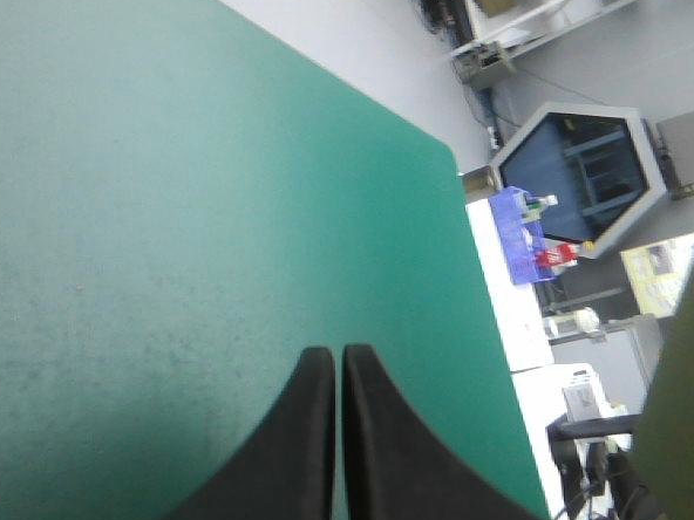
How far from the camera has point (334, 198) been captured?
24.29 inches

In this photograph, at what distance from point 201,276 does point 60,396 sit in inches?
5.25

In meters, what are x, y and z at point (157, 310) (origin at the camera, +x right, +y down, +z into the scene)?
(-0.124, 0.033, 0.380)

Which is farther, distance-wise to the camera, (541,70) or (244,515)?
(541,70)

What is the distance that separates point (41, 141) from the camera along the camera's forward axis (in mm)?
341

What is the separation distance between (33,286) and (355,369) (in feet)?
0.884

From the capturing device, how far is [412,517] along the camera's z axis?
64mm

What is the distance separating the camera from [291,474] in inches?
2.88

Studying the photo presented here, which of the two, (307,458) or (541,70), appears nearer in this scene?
(307,458)

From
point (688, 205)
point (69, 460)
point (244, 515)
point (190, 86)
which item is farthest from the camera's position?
point (688, 205)

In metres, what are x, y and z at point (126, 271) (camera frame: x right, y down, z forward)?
(-0.140, 0.007, 0.368)

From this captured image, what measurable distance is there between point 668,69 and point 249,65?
4.399 metres

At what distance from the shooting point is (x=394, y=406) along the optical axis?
9.2 cm

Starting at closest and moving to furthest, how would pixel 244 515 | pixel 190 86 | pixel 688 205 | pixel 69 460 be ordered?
pixel 244 515
pixel 69 460
pixel 190 86
pixel 688 205

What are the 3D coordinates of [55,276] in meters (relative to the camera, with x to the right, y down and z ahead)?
(-0.164, 0.009, 0.325)

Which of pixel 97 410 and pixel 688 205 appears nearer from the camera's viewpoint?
pixel 97 410

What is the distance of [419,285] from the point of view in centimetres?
73.4

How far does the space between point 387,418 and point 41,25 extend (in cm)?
38.2

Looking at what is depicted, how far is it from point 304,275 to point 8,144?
0.268 meters

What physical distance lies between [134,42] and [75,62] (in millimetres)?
65

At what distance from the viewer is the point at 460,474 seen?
0.244ft

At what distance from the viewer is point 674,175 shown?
3.783 m

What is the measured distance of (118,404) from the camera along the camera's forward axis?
0.340 meters
